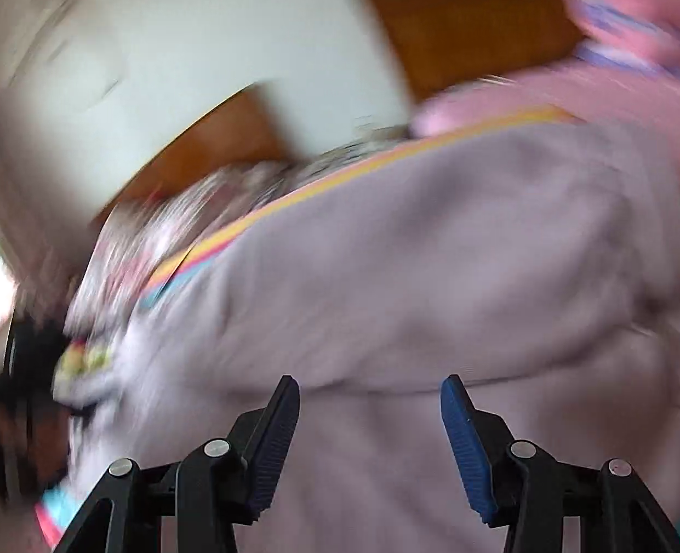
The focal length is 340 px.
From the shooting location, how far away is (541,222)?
0.720 ft

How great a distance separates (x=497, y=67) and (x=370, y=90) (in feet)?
1.907

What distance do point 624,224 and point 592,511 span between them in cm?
21.0

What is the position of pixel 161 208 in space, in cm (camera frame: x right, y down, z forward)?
(-98.9, -38.8, 166.8)

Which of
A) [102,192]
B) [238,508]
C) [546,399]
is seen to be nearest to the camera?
[238,508]

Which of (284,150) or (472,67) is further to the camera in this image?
(284,150)

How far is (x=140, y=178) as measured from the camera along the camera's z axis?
1.672 meters

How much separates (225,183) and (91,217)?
1.301 metres

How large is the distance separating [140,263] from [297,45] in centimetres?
127.8

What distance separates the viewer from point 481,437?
7.6cm

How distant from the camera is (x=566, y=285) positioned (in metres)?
0.177

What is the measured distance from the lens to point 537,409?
0.453ft

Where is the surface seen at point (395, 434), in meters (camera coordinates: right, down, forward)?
(0.031, 0.090, 0.176)

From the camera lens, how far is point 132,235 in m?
1.593

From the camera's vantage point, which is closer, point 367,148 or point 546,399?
point 546,399

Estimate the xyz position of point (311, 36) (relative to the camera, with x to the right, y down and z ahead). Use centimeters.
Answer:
(-15.2, -108.5, 124.4)

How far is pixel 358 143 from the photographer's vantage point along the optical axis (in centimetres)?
141.7

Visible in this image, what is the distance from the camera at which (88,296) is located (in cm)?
149.7

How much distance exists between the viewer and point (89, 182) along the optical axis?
1.724 metres

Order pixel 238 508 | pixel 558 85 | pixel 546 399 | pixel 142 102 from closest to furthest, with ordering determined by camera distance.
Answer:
pixel 238 508, pixel 546 399, pixel 558 85, pixel 142 102

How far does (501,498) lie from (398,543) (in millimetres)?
107

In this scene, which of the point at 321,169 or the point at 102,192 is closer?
the point at 321,169

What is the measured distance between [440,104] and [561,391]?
43.94 inches
